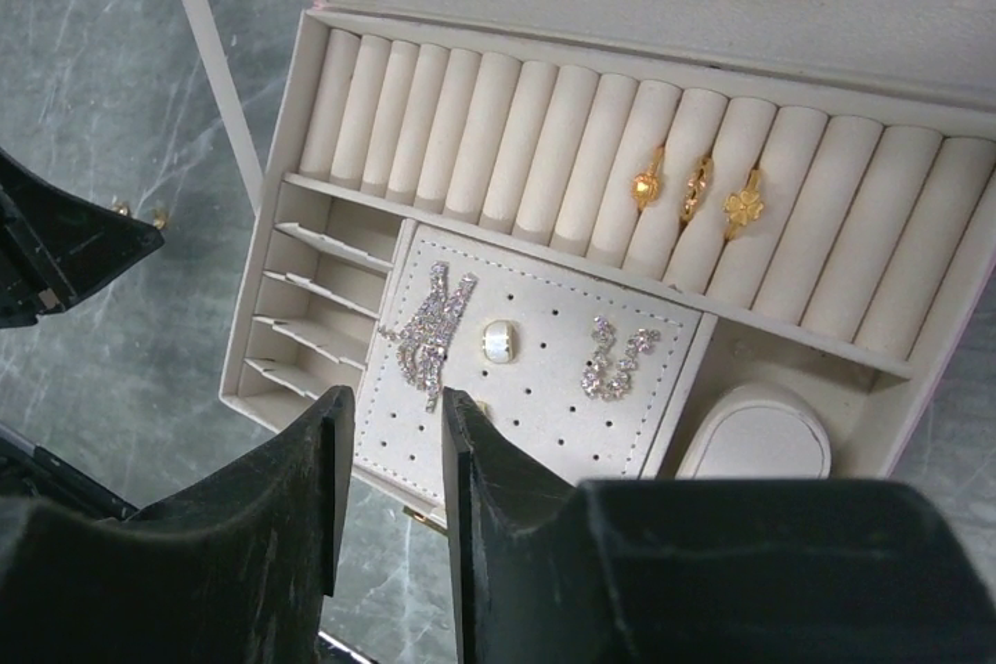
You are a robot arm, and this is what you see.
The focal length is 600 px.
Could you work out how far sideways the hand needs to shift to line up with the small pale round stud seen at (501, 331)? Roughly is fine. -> Right 33 mm.
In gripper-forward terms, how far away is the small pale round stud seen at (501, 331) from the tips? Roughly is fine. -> 50 mm.
